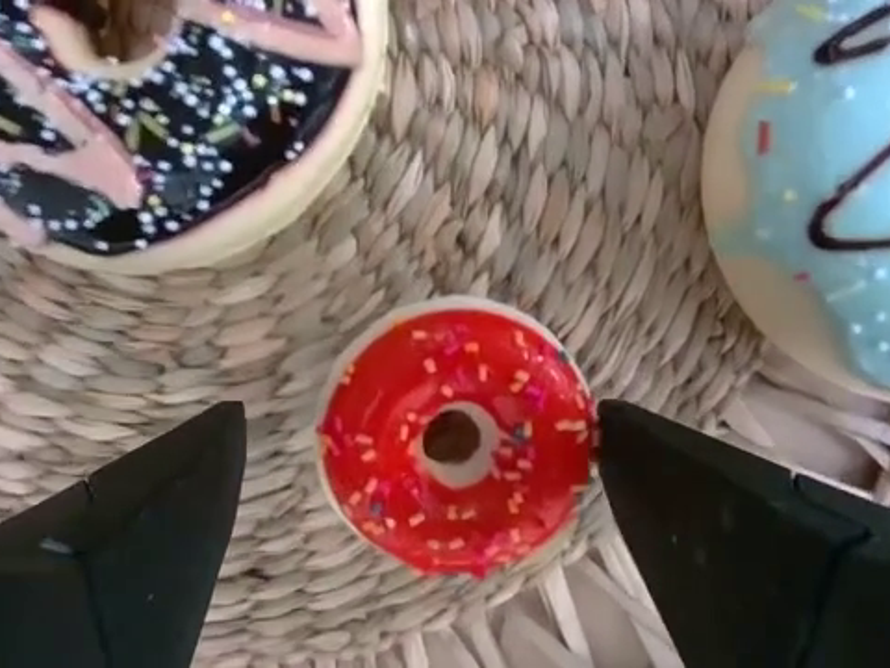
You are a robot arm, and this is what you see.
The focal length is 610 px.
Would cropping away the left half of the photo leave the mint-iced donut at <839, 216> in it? yes
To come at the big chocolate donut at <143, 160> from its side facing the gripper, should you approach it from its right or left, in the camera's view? right
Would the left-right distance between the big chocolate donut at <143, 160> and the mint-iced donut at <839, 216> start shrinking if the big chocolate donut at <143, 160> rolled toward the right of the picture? yes
